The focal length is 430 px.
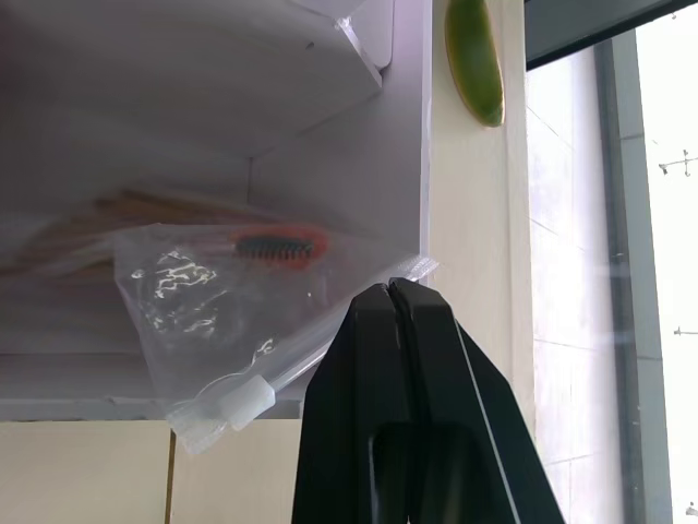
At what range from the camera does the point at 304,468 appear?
0.058 metres

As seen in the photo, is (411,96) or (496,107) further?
(496,107)

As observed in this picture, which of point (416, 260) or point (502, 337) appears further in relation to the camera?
point (502, 337)

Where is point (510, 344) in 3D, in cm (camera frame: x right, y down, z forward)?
(17.2, 9.2, 45.3)

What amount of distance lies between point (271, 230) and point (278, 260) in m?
0.015

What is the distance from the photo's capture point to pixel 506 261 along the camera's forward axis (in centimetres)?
46.0

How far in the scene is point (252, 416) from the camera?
86 mm

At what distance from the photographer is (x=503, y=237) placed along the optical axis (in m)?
0.461

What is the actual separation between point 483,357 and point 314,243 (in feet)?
0.273

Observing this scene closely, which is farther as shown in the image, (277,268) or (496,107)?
(496,107)

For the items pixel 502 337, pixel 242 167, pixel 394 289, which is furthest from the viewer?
pixel 502 337

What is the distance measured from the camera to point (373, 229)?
14.9cm

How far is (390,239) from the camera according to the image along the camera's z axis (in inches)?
5.65

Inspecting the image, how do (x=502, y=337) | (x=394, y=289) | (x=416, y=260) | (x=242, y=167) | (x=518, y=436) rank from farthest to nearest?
(x=502, y=337) → (x=242, y=167) → (x=416, y=260) → (x=394, y=289) → (x=518, y=436)

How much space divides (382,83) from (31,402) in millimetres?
144

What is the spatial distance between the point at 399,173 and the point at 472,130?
322mm

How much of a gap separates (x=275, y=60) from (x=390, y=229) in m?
0.070

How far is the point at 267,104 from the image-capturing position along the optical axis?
0.174m

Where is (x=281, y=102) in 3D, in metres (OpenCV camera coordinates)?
(-0.027, -0.063, 0.172)

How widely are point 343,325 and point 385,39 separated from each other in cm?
12.2

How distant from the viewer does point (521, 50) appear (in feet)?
1.764

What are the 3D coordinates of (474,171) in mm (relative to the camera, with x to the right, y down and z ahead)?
(127, -86, 430)

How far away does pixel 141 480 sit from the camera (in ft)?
0.664
